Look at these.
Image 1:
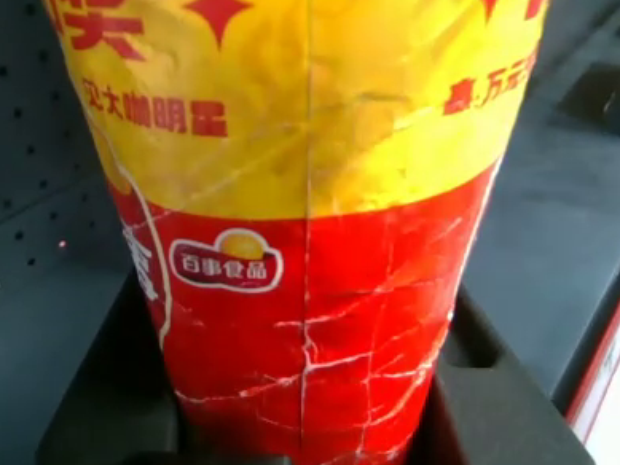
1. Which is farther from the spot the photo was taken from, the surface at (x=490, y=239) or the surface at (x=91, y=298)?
the surface at (x=490, y=239)
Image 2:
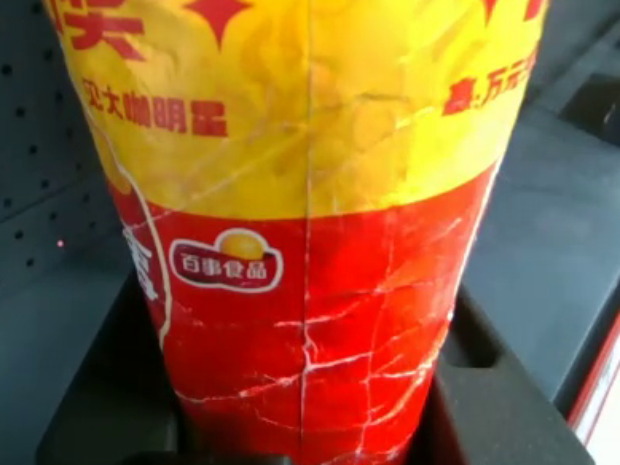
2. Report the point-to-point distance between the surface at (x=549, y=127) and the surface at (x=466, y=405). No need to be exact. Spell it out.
fifty-five centimetres
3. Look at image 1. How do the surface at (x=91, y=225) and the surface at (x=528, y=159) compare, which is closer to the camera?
the surface at (x=91, y=225)
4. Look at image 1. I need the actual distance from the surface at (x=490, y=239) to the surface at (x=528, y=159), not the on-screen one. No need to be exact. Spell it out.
thirteen centimetres
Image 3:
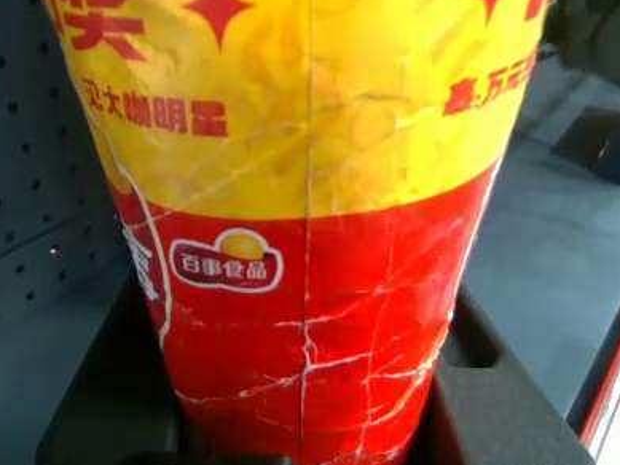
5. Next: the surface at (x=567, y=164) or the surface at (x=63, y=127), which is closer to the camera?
the surface at (x=63, y=127)
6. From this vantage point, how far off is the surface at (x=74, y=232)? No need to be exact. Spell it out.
thirty-two centimetres
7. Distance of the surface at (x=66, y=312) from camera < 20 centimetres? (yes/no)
no
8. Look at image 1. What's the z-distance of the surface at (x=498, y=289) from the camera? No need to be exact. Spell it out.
thirty-eight centimetres
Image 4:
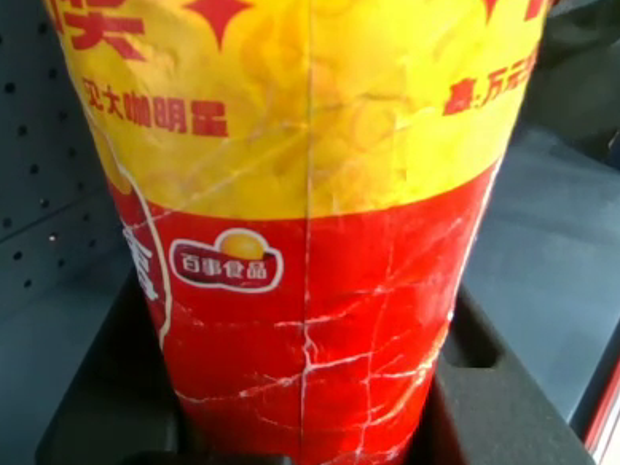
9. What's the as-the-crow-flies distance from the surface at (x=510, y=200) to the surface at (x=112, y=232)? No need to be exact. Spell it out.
thirty-five centimetres
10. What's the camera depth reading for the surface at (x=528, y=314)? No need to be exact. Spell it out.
thirty-nine centimetres
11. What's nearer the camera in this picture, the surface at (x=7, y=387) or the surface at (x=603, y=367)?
the surface at (x=7, y=387)
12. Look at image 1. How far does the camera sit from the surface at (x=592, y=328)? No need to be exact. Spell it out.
thirty-six centimetres
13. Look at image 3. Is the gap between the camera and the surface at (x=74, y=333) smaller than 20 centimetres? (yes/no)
no
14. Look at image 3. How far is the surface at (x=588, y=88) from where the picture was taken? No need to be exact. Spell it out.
seventy-one centimetres
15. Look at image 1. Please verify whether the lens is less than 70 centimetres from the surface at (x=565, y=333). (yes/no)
yes
